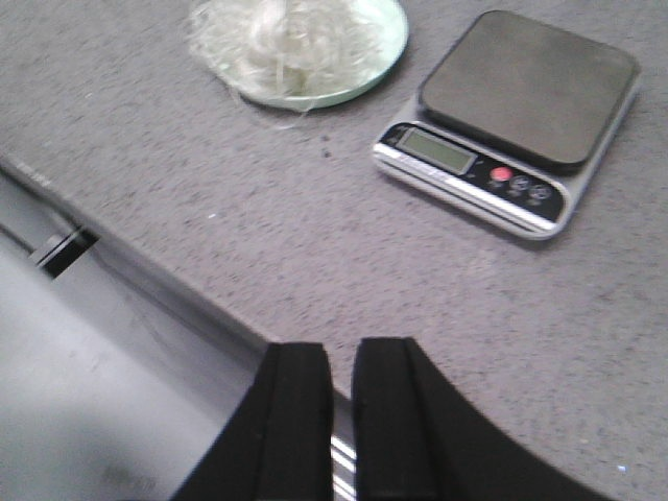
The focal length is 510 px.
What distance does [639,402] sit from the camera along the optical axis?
0.30 metres

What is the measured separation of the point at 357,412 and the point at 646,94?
0.47m

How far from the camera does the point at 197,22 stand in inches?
18.70

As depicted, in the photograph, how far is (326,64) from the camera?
1.326ft

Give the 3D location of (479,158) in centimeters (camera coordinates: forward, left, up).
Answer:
(37.8, -10.9, 5.9)

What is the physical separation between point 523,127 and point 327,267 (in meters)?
0.18

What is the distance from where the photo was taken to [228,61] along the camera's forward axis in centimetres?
42.9

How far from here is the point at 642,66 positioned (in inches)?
18.27

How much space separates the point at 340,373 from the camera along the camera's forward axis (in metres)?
0.32

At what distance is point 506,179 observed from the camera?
0.37m

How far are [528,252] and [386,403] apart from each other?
0.978ft

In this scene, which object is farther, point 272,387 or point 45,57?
point 45,57

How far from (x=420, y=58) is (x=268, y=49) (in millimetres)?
152

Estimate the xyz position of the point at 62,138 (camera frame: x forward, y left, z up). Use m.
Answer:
(0.429, 0.222, 0.083)

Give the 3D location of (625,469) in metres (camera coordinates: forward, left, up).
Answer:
(0.281, -0.160, -0.125)

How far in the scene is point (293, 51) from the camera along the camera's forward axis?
39.6 centimetres

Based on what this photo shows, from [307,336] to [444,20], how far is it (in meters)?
0.35

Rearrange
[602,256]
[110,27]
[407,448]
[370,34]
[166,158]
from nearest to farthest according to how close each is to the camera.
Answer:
[407,448]
[602,256]
[166,158]
[370,34]
[110,27]

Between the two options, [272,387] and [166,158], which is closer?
[272,387]

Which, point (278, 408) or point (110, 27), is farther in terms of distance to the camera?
point (110, 27)

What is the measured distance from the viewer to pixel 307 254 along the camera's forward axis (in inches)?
14.25

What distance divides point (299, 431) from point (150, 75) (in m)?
0.46

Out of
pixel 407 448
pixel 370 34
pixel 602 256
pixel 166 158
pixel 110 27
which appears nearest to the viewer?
pixel 407 448
